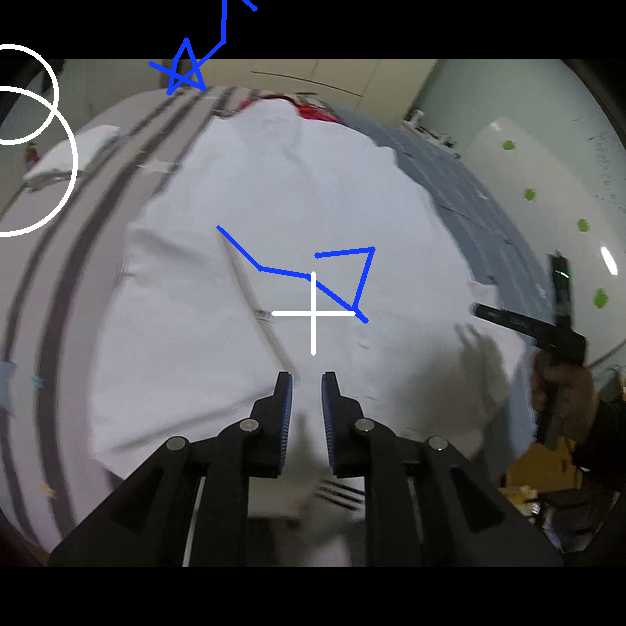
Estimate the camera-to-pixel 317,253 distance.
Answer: 12.0 inches
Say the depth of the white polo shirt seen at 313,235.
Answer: 12.6 inches
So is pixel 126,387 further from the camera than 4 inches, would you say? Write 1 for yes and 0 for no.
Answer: 1
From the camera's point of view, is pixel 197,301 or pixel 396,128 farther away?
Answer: Pixel 396,128
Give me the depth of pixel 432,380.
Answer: 10.7 inches
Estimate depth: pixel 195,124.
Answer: 16.7 inches
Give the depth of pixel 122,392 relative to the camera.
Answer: 6.7 inches
